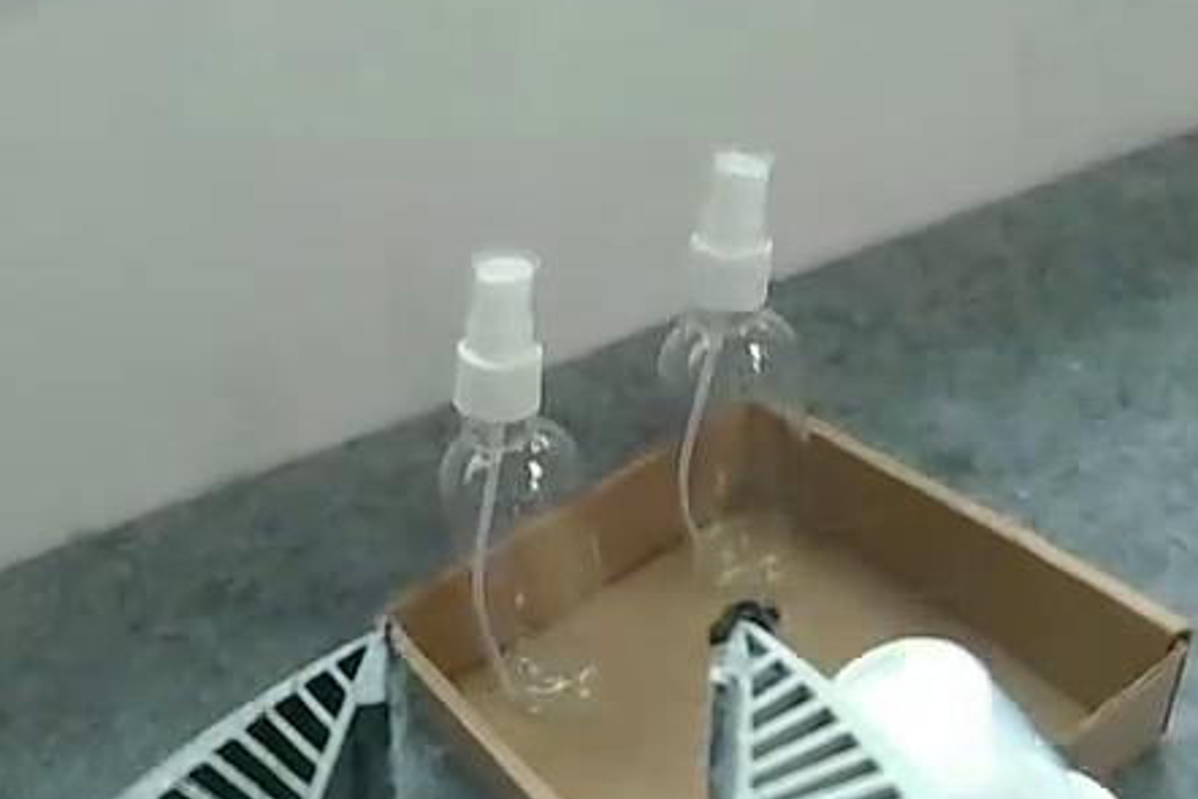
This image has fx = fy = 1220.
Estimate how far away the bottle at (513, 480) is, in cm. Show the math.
Real size ≈ 3.9 cm
Edge pixels: (444, 496), (581, 466)
Apparent size = √((581 - 444)² + (496 - 466)²) = 140 px
Distance = focal length × real size / apparent size = 1220 × 3.9 / 140 = 34.0 cm
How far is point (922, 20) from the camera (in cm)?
49.1
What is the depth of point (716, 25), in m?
0.466
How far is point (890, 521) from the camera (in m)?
0.371
